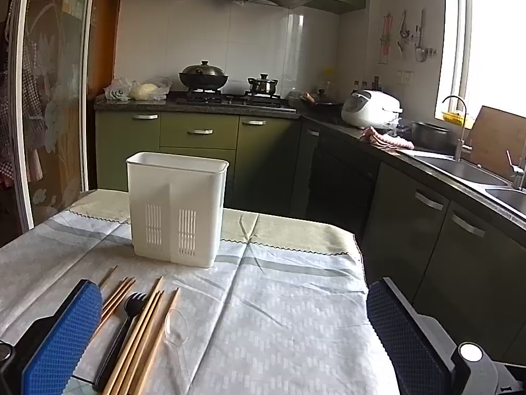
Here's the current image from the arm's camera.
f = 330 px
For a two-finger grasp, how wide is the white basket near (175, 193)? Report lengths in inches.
Probably around 5.5 inches.
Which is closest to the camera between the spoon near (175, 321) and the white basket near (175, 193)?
The spoon.
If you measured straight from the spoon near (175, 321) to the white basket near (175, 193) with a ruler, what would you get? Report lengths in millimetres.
Roughly 177 millimetres.
